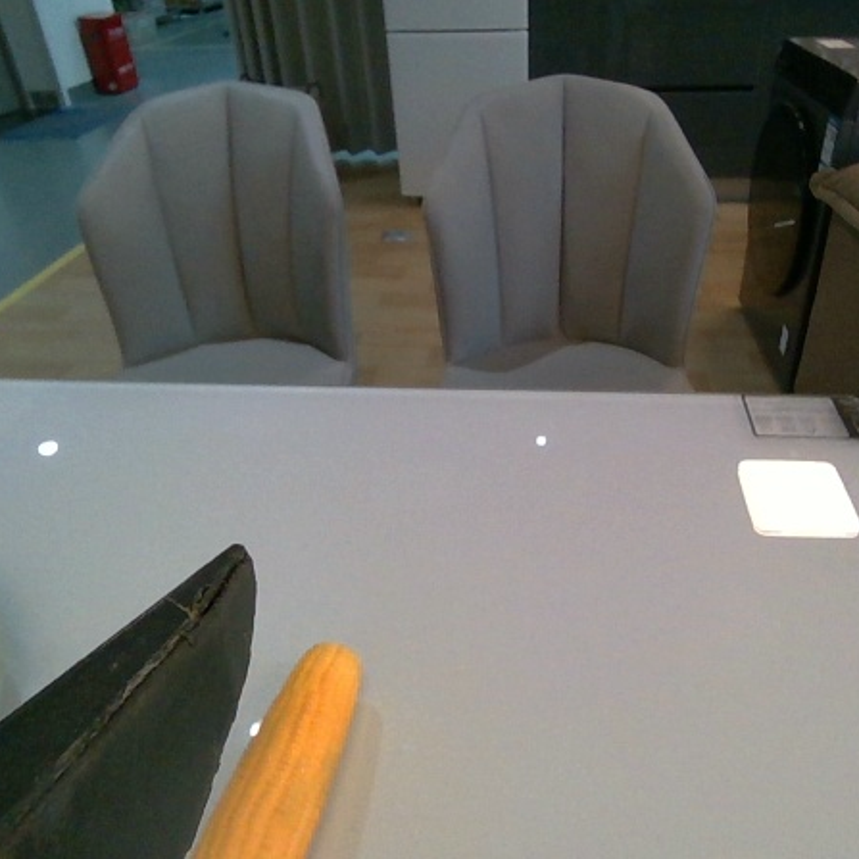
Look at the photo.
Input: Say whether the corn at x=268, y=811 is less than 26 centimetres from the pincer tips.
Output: Nope
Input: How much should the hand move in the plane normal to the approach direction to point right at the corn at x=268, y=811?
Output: 12.3 centimetres to the left, 28.2 centimetres down
